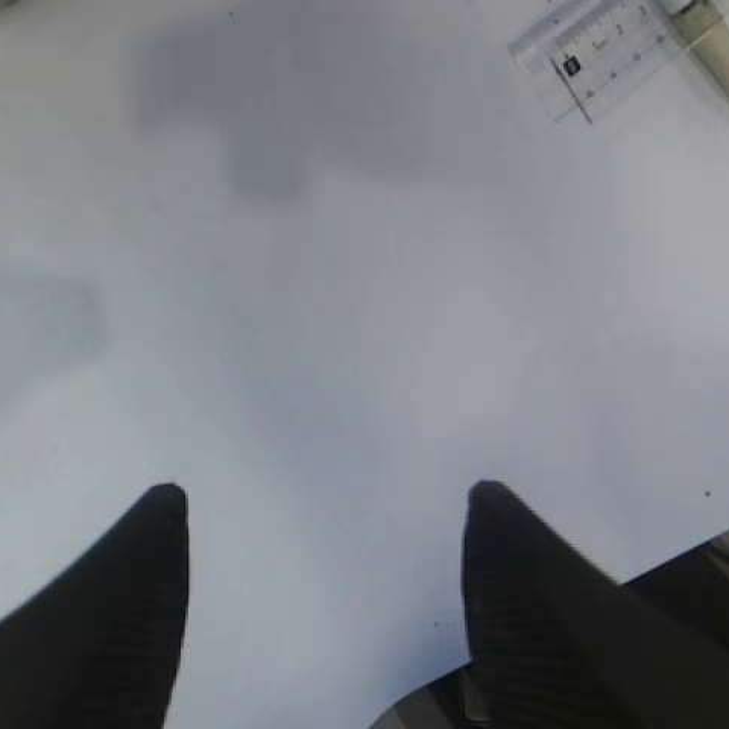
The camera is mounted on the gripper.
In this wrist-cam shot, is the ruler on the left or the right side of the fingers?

That's right.

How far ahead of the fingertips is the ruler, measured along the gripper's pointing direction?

Roughly 0.170 m.

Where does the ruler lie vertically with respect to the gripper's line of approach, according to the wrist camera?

About 0.072 m up.

